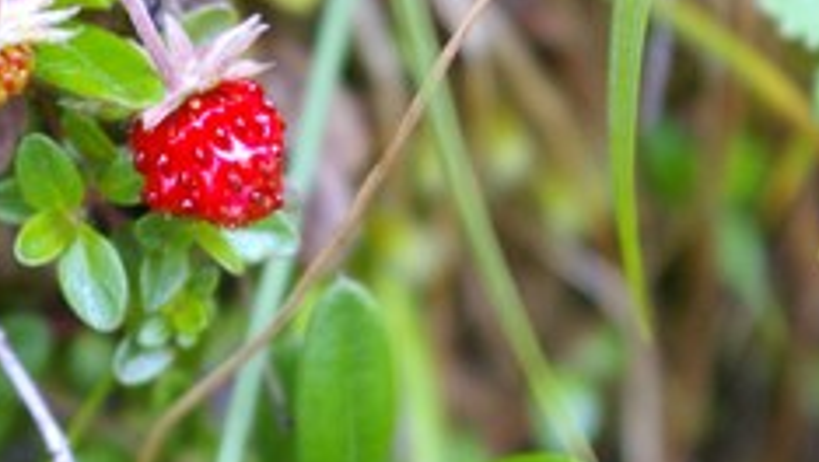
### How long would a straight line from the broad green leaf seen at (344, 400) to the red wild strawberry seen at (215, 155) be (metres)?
0.043 metres

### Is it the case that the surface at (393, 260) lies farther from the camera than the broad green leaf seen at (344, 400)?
yes

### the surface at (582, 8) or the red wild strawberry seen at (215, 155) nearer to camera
The red wild strawberry seen at (215, 155) is closer to the camera.

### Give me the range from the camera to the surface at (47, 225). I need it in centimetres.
Depth: 22.5 centimetres.

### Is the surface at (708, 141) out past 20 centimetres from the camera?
yes

